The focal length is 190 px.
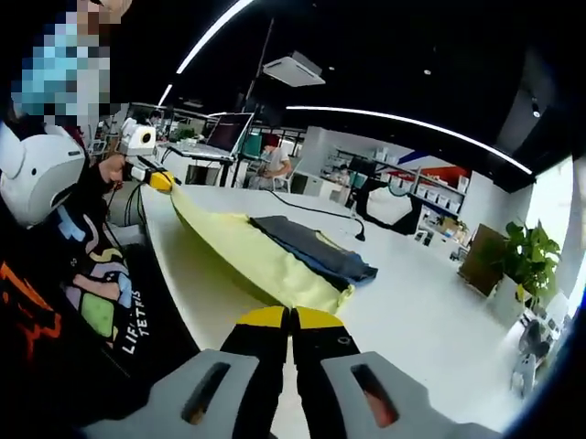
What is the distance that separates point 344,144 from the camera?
551.4 centimetres

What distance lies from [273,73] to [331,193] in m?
2.755

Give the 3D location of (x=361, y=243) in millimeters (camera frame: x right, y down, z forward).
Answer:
(233, 82, 607)

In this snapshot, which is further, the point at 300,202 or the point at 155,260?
the point at 300,202

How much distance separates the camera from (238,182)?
2.418m

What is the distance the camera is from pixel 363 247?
22.68 inches

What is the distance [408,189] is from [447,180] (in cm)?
117.2

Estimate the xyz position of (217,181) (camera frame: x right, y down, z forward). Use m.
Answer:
(-0.896, -0.459, 2.219)

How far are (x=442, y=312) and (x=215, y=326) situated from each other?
1.488ft

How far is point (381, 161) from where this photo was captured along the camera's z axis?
16.125ft

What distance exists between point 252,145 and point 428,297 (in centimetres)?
208.7

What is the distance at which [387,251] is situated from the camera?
23.80 inches

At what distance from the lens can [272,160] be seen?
8.299 feet

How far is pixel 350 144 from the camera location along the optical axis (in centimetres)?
544.0

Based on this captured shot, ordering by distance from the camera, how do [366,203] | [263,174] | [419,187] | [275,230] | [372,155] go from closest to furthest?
1. [275,230]
2. [366,203]
3. [263,174]
4. [419,187]
5. [372,155]

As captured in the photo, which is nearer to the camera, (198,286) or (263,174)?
(198,286)

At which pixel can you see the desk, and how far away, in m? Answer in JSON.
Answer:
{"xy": [412, 311], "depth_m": 0.289}

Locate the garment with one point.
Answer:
(247, 256)

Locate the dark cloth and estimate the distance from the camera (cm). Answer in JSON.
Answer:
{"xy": [311, 249], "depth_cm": 42.7}

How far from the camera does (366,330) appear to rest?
22.5 cm
